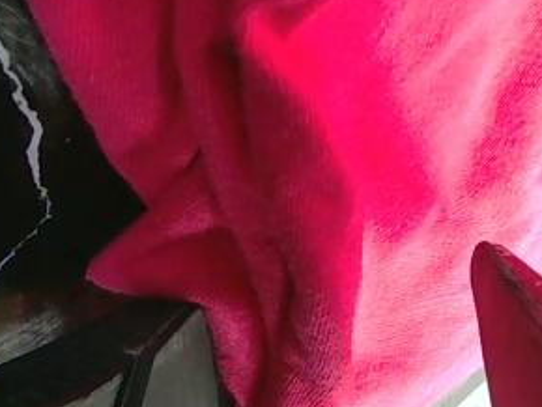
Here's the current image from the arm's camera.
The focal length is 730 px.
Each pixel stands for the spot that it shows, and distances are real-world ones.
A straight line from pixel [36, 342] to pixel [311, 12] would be 7.8 centimetres long.
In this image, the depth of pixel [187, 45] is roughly 8.4 centimetres.
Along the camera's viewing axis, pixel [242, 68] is 8.5 centimetres out.
